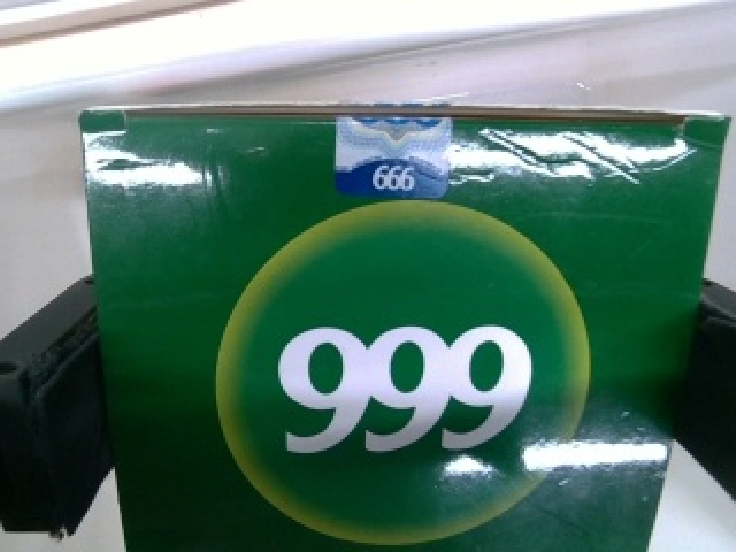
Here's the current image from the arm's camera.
- I'm wondering how far the green box located at <399, 346> is from the spot at pixel <242, 187>. (Unit: centimetres) A rough figure will do.
- approx. 3 cm
- Please tell me the depth of the spot at pixel <251, 385> as seen from the camera. (Unit: centimetres) A rough figure will do.
- approx. 7 cm
- How far is the spot at pixel <330, 530> from the spot at pixel <652, 451>? (Unit: centimetres) A rough figure will do.
- approx. 5 cm
- Estimate the distance between the camera and the green box located at <399, 346>. (Unit: centimetres) A rough figure will do.
- approx. 7 cm
- What distance is the spot at pixel <97, 139> from the camera at? (Unit: centimetres) A rough figure will do.
- approx. 6 cm
- At what distance from the camera does the spot at pixel <330, 530> appear? (Unit: centimetres) A rough figure will do.
- approx. 8 cm
